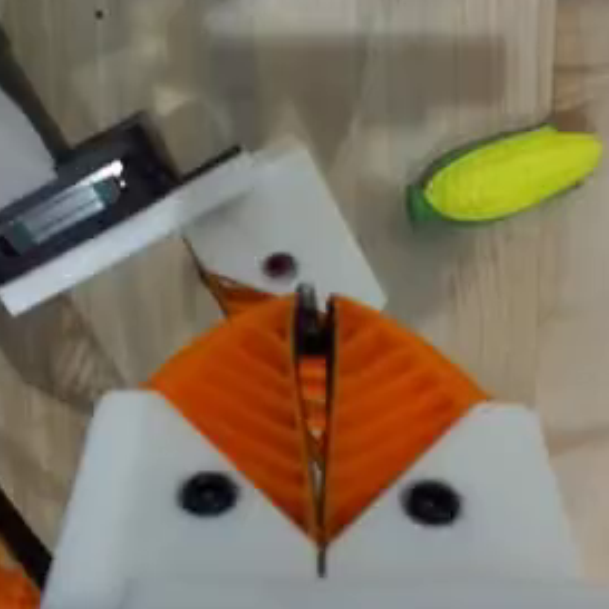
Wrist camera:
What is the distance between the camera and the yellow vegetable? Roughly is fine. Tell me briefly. It's 14 inches away.
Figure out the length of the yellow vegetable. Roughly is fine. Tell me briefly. Probably 4 inches.
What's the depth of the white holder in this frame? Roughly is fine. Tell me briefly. Close to 9 inches.
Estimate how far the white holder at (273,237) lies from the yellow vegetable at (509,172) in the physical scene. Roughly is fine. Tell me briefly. 7 inches or so.
